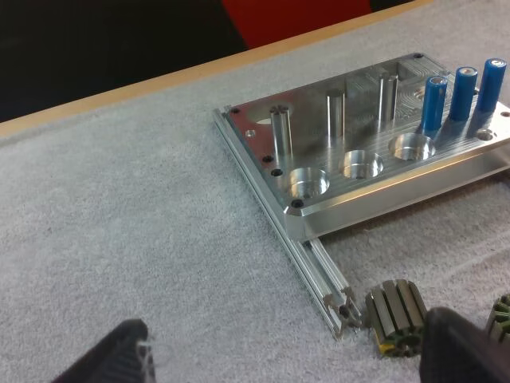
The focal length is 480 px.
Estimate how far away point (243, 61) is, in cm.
72.7
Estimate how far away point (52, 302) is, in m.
0.42
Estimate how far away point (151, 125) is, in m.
0.62
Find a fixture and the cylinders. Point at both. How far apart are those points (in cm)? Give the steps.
Fixture: pixel (358, 171), depth ~ 42.6 cm
Cylinders: pixel (462, 91), depth ~ 43.7 cm
Offset across the image ~ 11.8 cm
Depth offset = 43.7 - 42.6 = 1.1 cm
Distance = sqrt(offset across the image**2 + depth offset**2) = sqrt(11.8**2 + 1.1**2) = 11.9 cm
